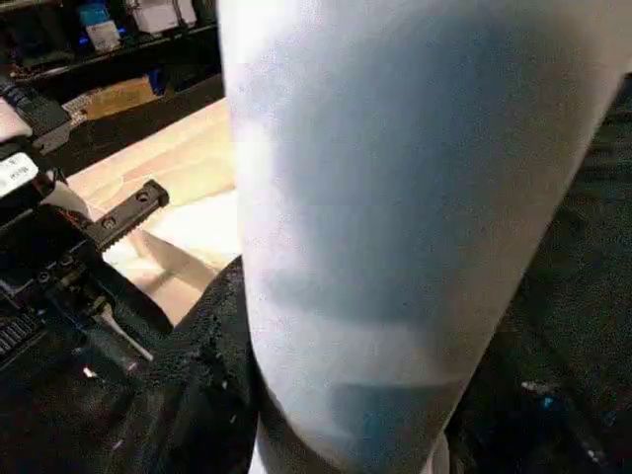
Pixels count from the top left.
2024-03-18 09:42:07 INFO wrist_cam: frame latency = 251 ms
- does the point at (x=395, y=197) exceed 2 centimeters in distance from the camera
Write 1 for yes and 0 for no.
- 1
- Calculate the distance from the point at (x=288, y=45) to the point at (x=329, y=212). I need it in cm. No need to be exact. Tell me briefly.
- Around 2 centimeters.
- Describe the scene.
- A large, pale, tapered object with blue-grey shadowed patches fills much of the view. To its left are a black mechanical part with a toothed edge and a brightly lit, light-coloured surface. The surroundings are mostly dark, with cluttered items on a shelf at the upper left.
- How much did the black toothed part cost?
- Can't tell from a photo.
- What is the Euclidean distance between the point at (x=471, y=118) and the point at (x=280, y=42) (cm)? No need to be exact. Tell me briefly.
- Just about 2 centimeters.
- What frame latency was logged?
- The logged frame latency was 251 ms.
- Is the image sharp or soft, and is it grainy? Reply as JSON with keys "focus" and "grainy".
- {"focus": "soft", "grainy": true}
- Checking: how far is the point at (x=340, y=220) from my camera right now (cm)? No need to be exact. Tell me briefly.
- I'd estimate 5 centimeters.
